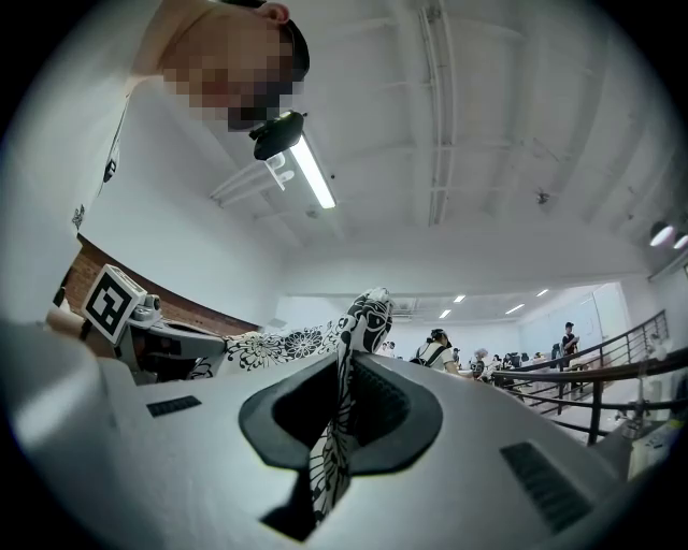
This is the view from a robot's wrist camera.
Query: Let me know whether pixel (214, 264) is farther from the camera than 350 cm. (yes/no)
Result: No
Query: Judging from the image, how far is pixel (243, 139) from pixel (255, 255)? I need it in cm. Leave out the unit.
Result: 231.0
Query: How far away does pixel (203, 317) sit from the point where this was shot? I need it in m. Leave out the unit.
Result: 1.982
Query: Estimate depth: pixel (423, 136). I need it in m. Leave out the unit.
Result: 1.811
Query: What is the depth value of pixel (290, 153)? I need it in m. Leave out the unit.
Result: 2.003
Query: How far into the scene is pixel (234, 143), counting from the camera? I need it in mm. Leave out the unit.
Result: 2081
